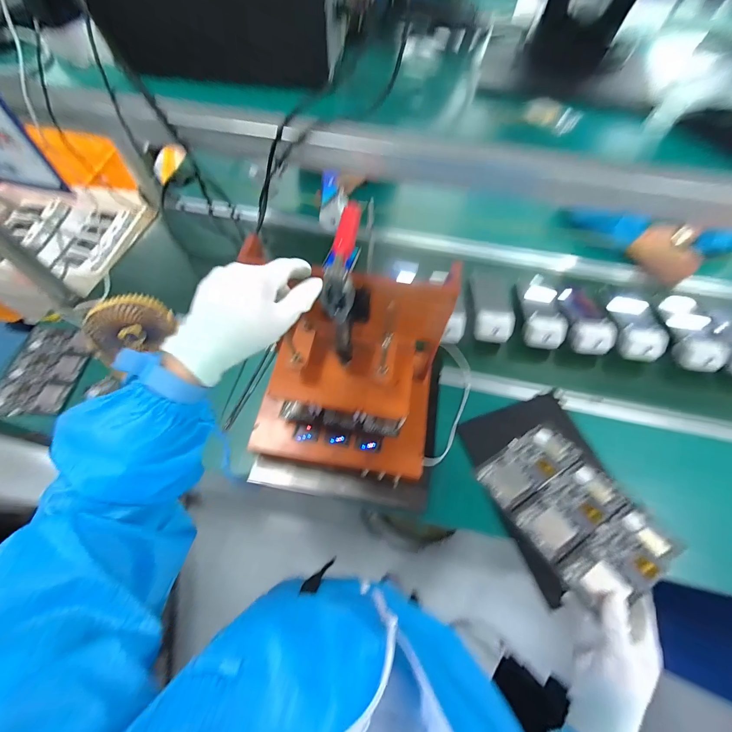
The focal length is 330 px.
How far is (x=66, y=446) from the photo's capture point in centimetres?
24.5

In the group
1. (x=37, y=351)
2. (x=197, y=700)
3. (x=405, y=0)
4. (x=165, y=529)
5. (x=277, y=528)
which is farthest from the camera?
(x=277, y=528)

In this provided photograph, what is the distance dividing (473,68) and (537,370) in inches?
25.35

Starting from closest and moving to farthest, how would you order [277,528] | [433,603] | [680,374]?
[680,374] < [433,603] < [277,528]

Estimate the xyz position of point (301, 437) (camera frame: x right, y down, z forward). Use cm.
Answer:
(-11.9, 13.2, 60.4)

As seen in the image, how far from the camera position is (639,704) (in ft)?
1.107

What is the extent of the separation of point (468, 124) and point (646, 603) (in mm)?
1301

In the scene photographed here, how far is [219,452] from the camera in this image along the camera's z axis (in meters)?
1.297

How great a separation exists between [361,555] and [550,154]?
1.598m

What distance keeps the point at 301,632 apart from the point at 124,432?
0.201 m

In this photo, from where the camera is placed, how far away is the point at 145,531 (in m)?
0.287

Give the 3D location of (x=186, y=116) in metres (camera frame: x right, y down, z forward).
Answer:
(-0.238, -0.330, 0.434)

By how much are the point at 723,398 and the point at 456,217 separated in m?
0.991

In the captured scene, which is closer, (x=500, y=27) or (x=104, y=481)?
(x=104, y=481)

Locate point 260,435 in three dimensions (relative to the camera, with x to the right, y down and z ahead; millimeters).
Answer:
(-197, 130, 610)

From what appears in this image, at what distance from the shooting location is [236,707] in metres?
0.196

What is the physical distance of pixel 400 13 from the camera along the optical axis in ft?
1.684

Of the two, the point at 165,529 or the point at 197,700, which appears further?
the point at 165,529

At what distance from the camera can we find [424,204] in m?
1.318

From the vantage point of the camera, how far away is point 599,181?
39.59 inches

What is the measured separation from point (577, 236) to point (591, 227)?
4.6 cm

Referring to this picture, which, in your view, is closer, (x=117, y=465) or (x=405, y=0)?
(x=117, y=465)

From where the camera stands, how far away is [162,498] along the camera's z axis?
286 millimetres
